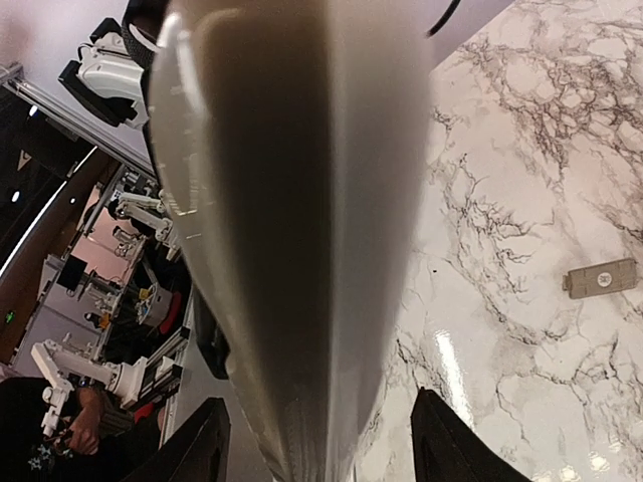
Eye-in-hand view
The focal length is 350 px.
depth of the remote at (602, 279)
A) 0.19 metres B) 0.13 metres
A
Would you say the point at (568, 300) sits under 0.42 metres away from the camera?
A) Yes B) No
A
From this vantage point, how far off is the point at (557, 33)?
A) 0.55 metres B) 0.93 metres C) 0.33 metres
C
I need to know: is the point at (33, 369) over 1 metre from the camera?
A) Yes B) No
A
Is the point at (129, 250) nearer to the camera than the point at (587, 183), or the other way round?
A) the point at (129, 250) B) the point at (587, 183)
B
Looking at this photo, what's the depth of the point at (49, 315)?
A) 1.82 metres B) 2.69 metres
B
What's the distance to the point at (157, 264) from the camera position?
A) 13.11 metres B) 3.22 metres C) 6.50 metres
B
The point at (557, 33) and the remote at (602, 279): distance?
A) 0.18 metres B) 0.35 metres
B
